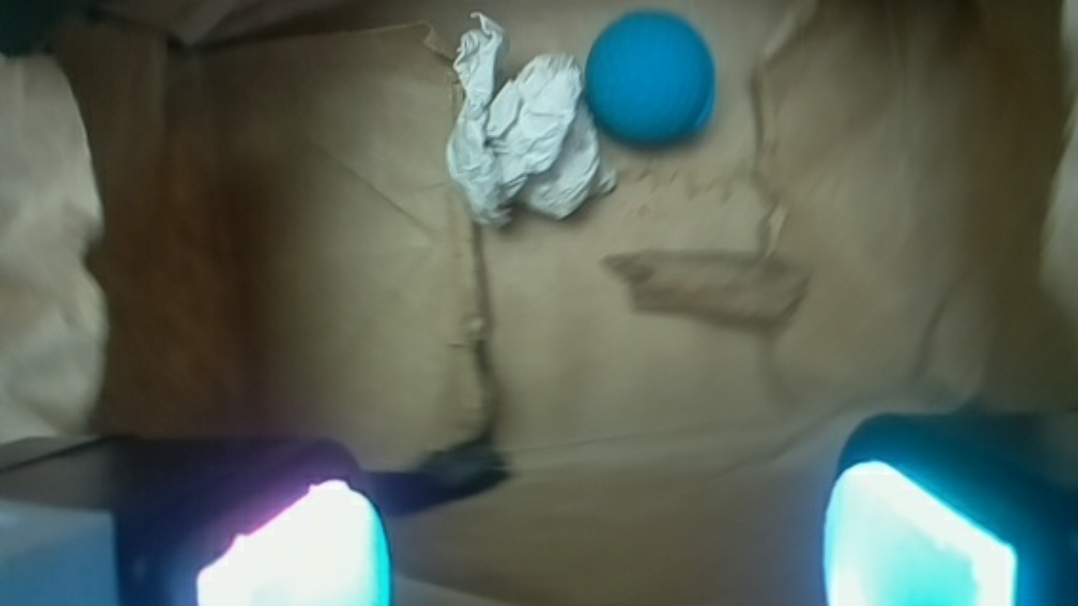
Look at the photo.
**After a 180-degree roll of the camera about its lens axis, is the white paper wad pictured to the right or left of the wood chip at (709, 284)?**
Right

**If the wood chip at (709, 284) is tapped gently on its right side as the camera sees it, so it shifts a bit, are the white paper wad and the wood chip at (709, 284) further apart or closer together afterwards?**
Closer together

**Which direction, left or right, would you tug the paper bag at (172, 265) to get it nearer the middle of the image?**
Right

